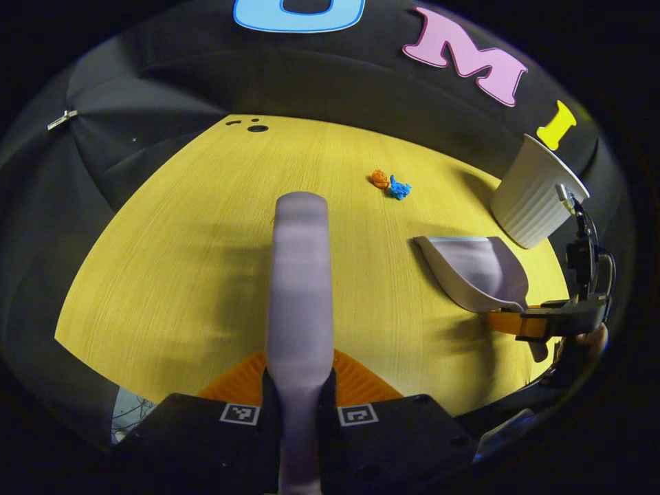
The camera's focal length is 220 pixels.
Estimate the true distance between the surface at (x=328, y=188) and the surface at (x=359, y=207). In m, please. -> 0.062 m.
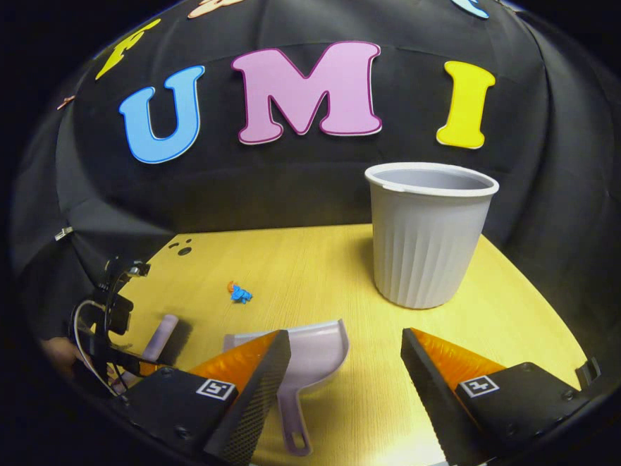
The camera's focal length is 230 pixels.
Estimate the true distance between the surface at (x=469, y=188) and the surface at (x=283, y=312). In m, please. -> 0.439 m.
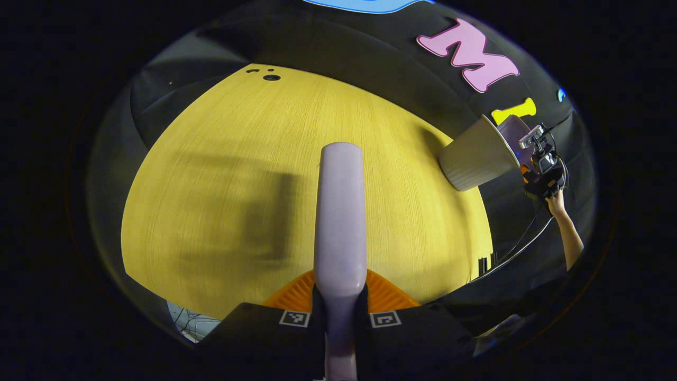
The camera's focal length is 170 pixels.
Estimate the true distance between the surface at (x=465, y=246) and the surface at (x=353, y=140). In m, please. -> 0.489 m.
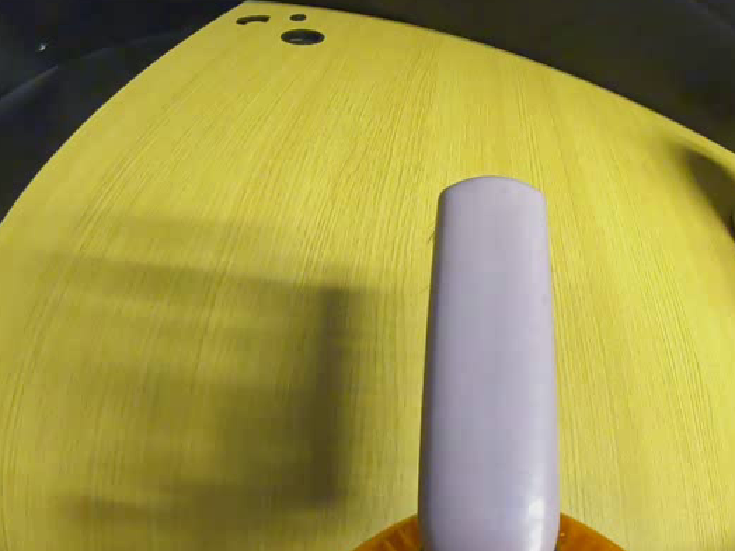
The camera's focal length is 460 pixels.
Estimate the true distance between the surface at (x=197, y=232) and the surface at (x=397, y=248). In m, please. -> 0.148 m.
